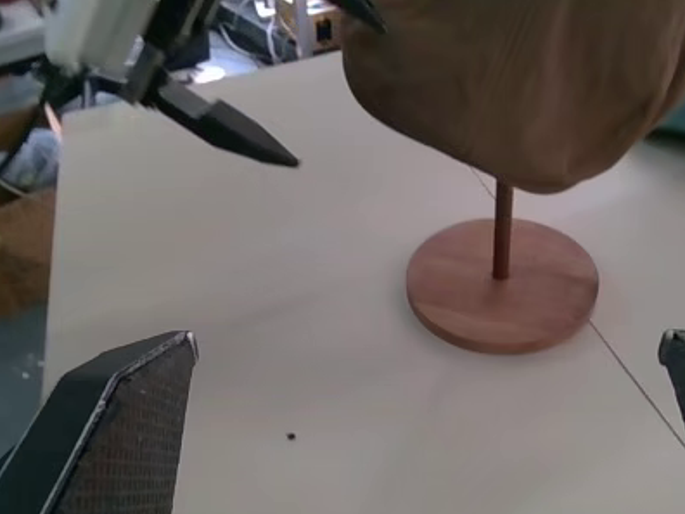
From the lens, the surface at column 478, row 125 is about 35.5 centimetres away.
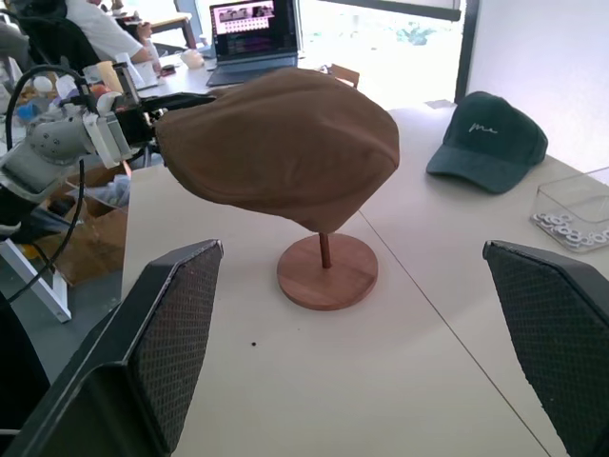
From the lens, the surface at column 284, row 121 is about 34.6 centimetres away.
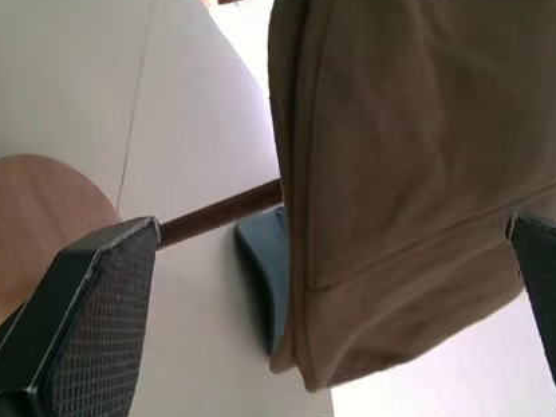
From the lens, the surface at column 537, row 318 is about 10.0 centimetres away.
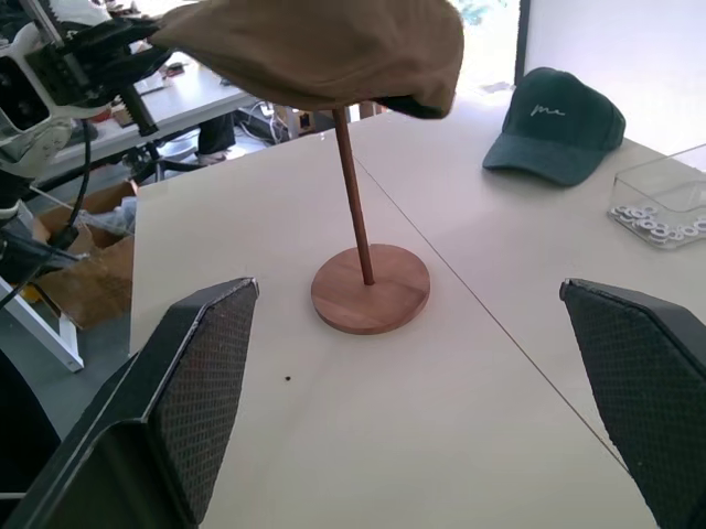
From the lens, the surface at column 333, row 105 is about 29.2 centimetres away.
